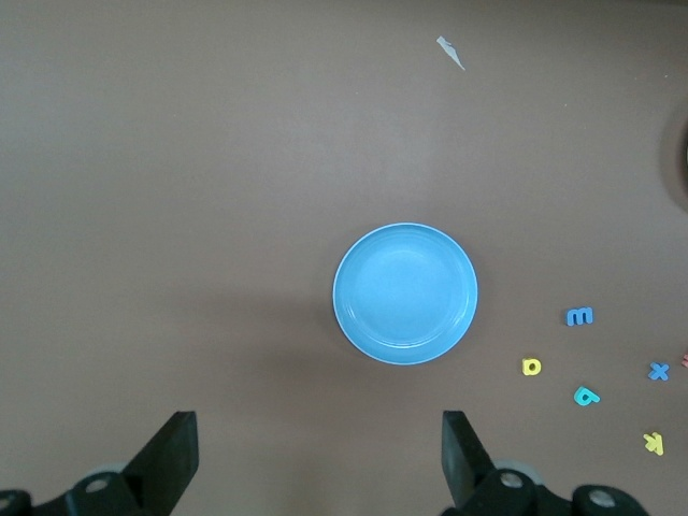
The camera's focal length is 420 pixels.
<question>Can the hand, opened 0.08 meters, get around the round mid-blue plate? Write 1 for yes and 0 for no.</question>
<answer>0</answer>
<question>I want to know how far the round mid-blue plate is from the camera. Roughly is fine.</question>
<answer>Somewhere near 0.59 meters.</answer>
